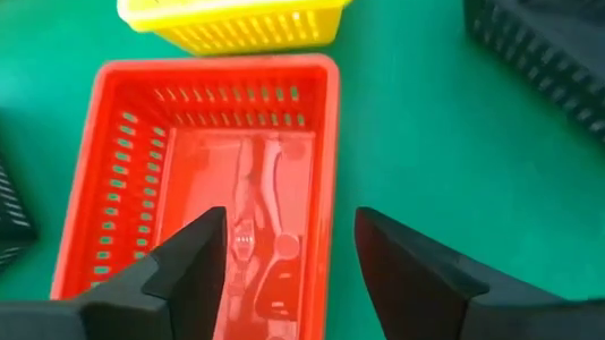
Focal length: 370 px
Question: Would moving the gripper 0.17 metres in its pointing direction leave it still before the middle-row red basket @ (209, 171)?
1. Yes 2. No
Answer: 2

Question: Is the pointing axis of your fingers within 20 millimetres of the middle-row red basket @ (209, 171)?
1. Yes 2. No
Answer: 2

